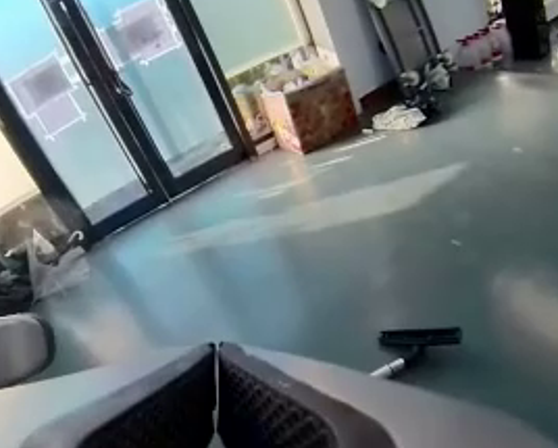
[request] What's the distance from my viewpoint to the spot at (x=363, y=194), in meters?
[reply] About 1.72m from the camera.
[request] Depth of the spot at (x=452, y=44) from the viewer, in meters?
[reply] I'd estimate 2.88m.
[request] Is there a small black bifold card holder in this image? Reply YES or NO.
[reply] NO
[request] Say whether the nozzle sits closer to the lens than the spot at (x=367, y=84) does. Reply YES or NO. It may not be in the frame, in which case answer "unknown".
[reply] YES
